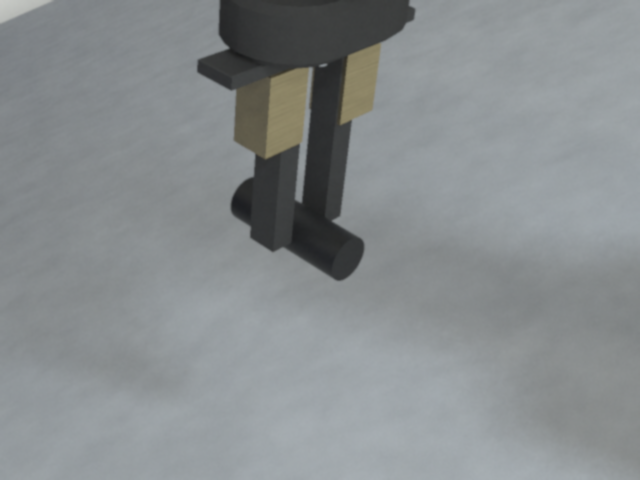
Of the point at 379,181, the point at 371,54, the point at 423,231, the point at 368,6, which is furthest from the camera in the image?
the point at 379,181

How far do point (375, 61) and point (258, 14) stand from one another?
3.20 inches

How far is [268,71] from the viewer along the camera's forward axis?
1.291ft

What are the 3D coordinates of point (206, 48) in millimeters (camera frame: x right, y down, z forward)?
(-212, -358, 1970)

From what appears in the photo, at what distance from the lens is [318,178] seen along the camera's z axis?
0.466m

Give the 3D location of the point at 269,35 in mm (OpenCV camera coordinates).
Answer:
(-18, -74, 379)

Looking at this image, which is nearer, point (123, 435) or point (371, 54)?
point (371, 54)

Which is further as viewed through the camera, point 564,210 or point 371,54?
point 564,210

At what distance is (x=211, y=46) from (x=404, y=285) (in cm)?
128.1

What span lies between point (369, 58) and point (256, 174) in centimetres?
6.7

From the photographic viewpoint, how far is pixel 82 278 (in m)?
1.087

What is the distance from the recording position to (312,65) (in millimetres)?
389

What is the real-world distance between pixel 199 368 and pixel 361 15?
45.2 centimetres

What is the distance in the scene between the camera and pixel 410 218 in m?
0.882

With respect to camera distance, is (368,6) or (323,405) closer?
(368,6)

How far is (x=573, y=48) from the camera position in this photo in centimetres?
110.3

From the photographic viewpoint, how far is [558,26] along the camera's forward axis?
3.915ft

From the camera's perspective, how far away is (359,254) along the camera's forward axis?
461 millimetres

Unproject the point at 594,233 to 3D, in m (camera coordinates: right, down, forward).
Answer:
(0.190, -0.004, 0.730)

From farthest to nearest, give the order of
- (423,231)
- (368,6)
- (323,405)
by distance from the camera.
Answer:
(423,231) → (323,405) → (368,6)

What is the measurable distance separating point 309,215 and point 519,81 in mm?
669

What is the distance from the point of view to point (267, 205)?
0.445 m

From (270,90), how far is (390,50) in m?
1.029
